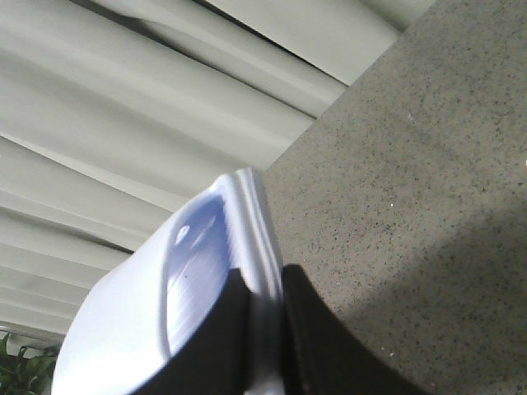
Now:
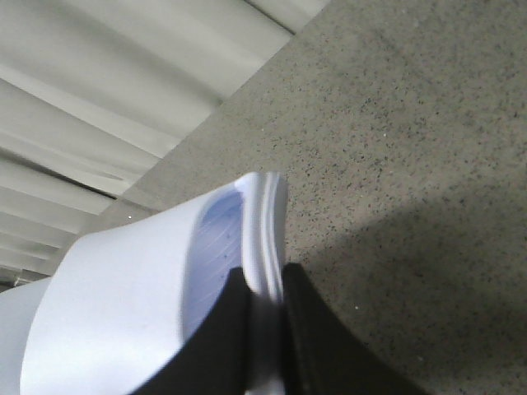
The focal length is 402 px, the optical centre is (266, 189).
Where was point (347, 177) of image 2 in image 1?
[366, 240]
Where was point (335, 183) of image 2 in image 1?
[357, 246]
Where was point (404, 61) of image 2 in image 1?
[402, 144]
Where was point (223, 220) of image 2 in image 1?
hidden
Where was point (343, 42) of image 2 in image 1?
[355, 127]
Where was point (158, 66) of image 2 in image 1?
[204, 152]
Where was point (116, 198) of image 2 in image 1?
hidden
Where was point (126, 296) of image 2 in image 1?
hidden
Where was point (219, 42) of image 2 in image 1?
[253, 130]
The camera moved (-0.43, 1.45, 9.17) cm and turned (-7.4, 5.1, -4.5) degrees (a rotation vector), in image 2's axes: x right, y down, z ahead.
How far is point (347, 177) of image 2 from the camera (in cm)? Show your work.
In image 1: (366, 240)
Lens distortion: small
Corrected for the turn = (366, 240) rotated by (7.4, -5.1, 4.5) degrees = (326, 193)
Disparity in x = 326 - 347 = -21 px
Pixels from centre = 326 - 266 = 60 px
Depth = (focal length * move right - pixels from centre * move ahead) / disparity = (402 * (-0.43) - 60 * 9.17) / (-21) = (-172.86 - 550.2) / (-21) = -723.06 / (-21) = 34.4 cm
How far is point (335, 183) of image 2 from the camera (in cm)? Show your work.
In image 1: (357, 246)
Lens distortion: small
Corrected for the turn = (357, 246) rotated by (7.4, -5.1, 4.5) degrees = (317, 199)
Disparity in x = 317 - 335 = -18 px
Pixels from centre = 317 - 266 = 51 px
Depth = (focal length * move right - pixels from centre * move ahead) / disparity = (402 * (-0.43) - 51 * 9.17) / (-18) = (-172.86 - 467.67) / (-18) = -640.53 / (-18) = 35.6 cm
